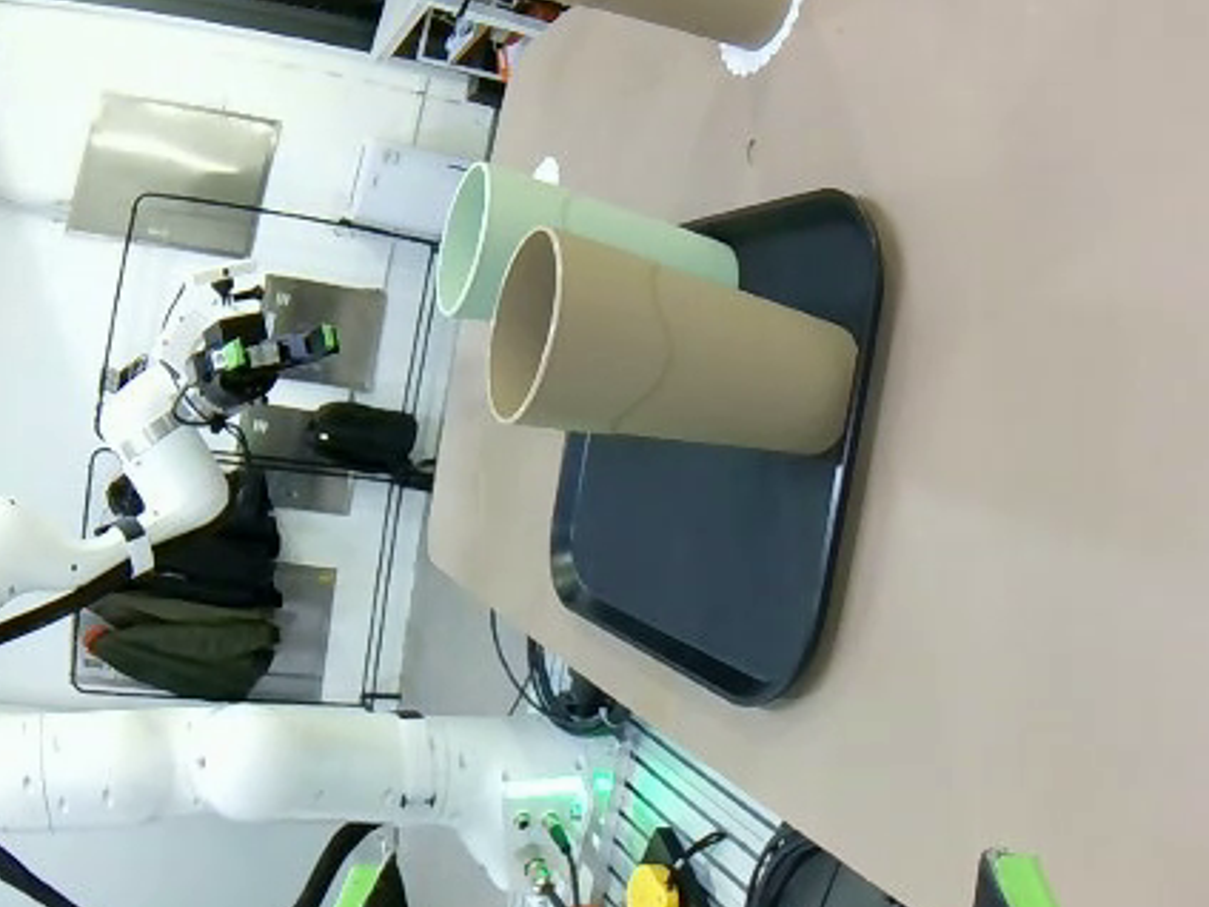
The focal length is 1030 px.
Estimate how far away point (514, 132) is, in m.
1.01
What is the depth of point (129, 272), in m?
3.61
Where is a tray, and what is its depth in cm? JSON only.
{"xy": [697, 549], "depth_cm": 59.7}
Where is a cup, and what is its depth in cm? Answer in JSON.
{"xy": [614, 340], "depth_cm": 40.2}
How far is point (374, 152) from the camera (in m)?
3.78
